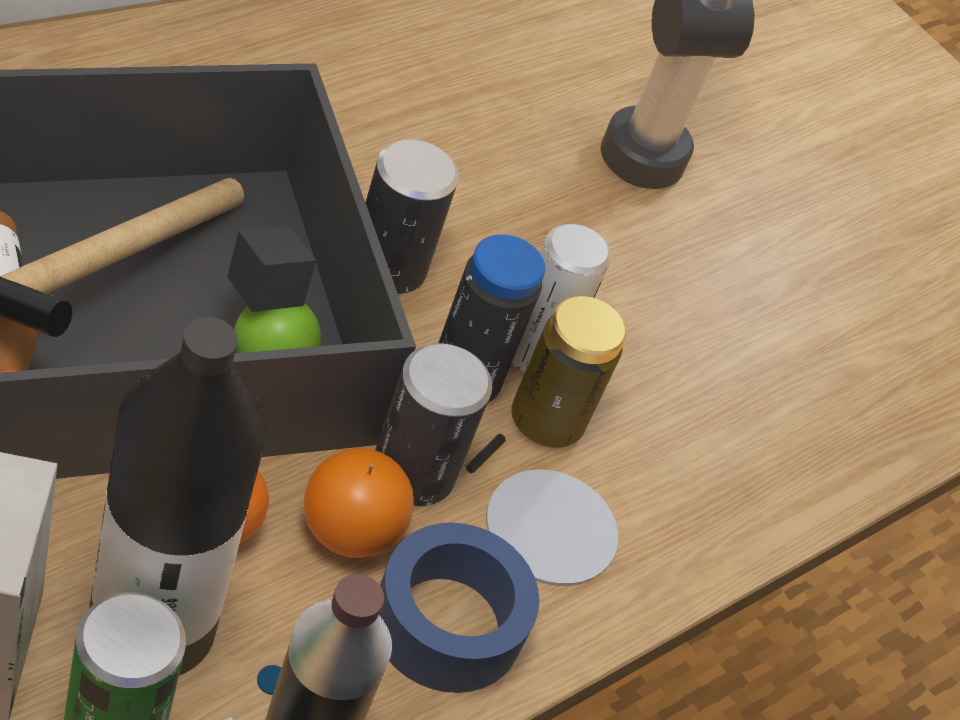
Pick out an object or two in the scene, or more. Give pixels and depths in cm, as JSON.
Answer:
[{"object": "bottle", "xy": [335, 656], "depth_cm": 107.7}]

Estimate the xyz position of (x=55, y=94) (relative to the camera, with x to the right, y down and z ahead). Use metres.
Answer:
(-0.331, -0.207, 1.381)

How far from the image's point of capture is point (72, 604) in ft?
3.991

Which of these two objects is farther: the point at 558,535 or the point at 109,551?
the point at 558,535

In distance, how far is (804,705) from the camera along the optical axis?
2311 mm

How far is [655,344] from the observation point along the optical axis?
1509mm

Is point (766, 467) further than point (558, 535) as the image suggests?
Yes

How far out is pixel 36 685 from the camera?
1172 millimetres

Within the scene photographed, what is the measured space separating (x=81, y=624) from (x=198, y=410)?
16.9 centimetres

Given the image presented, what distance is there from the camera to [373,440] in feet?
4.466

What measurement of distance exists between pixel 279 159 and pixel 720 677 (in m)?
1.098

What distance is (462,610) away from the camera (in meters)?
1.291

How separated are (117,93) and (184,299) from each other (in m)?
0.171

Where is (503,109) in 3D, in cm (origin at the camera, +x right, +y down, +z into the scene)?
(2.2, -23.4, 165.3)

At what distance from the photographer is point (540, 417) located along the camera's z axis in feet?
4.526

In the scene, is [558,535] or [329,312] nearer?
[558,535]

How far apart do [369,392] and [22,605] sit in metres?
0.337

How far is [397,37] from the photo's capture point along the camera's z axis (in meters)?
1.682
